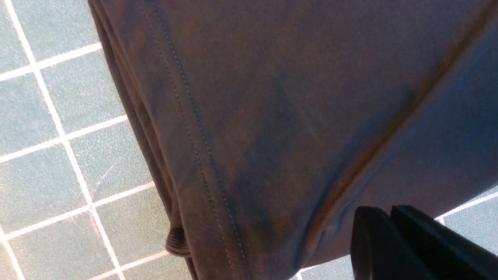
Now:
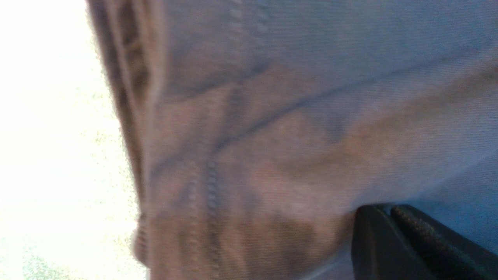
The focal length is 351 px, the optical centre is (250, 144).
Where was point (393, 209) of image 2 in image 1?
on the gripper
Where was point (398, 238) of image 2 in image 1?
on the gripper
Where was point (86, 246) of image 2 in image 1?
out of view
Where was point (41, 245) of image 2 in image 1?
out of view
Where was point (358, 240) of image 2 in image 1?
on the gripper
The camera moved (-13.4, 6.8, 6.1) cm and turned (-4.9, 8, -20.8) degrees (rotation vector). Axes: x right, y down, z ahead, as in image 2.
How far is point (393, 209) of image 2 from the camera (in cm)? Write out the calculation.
In image 1: it moves with the camera, so can't triangulate
Depth by eye ≈ 10.9 cm
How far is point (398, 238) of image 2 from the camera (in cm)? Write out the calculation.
In image 1: it moves with the camera, so can't triangulate
Depth by eye ≈ 9.3 cm
